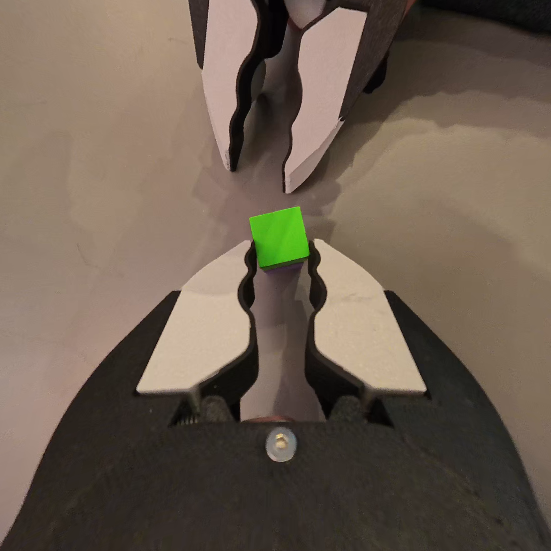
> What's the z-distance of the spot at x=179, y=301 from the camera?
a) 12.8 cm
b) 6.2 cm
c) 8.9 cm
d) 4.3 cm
c)
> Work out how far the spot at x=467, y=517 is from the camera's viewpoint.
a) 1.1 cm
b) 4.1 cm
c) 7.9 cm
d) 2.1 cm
b)
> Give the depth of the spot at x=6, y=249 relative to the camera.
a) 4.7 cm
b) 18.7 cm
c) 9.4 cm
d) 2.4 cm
b)
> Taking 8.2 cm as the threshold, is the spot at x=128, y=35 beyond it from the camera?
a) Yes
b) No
a)
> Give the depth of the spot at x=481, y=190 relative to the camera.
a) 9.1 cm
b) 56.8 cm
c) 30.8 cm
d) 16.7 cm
d)
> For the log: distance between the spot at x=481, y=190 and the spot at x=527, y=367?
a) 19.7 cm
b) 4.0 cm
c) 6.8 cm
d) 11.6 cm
d)
